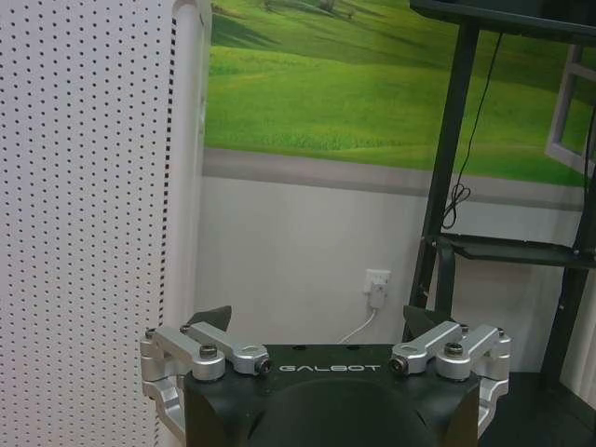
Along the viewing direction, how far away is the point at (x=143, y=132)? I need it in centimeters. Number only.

53.5

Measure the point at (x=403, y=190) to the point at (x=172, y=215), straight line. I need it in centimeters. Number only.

79.2

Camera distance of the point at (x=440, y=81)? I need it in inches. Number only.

43.3

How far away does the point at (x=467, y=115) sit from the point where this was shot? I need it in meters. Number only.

1.133

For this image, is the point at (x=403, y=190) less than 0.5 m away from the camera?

Nope.

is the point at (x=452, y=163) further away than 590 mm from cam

Yep.

